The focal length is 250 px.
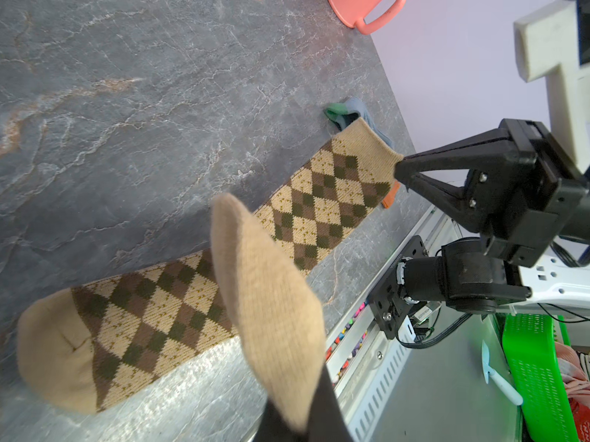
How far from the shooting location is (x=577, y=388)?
63.0 centimetres

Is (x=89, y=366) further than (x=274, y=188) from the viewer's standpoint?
No

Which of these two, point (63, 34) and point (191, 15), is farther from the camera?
point (191, 15)

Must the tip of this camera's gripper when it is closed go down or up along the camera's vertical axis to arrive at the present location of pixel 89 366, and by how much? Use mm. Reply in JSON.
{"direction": "down", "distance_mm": 37}

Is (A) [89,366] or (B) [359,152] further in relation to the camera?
(B) [359,152]

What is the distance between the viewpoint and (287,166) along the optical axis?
0.997 ft

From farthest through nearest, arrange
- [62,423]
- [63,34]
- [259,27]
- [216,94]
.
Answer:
1. [259,27]
2. [216,94]
3. [63,34]
4. [62,423]

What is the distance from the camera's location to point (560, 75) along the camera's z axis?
0.14m

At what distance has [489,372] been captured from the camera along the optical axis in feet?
1.76

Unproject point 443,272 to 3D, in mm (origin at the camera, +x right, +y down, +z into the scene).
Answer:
(194, 63, 326)

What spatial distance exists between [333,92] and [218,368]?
384 millimetres

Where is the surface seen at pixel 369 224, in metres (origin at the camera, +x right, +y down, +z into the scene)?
(0.116, 0.004, 0.388)

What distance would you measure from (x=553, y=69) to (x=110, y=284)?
29.7 cm

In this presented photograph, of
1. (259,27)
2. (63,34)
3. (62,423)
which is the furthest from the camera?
(259,27)

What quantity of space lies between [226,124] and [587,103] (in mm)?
267

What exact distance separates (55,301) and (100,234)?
4.6cm

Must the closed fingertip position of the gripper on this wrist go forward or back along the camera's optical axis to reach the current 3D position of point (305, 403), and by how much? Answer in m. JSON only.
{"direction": "back", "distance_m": 0.030}

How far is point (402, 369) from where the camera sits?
1.204 ft

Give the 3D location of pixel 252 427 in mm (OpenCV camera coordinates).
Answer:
(-38, 169, 219)

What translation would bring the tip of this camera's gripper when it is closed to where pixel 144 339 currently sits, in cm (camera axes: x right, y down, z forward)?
(-10.8, 3.0, 8.3)

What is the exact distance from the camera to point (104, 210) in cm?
18.2

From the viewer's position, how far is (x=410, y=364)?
382 millimetres

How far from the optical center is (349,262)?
340mm

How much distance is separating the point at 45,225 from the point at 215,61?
8.29 inches

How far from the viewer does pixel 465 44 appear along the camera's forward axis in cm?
47.4

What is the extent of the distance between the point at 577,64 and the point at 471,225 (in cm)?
10.1

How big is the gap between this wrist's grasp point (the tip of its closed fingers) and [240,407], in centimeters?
16.4
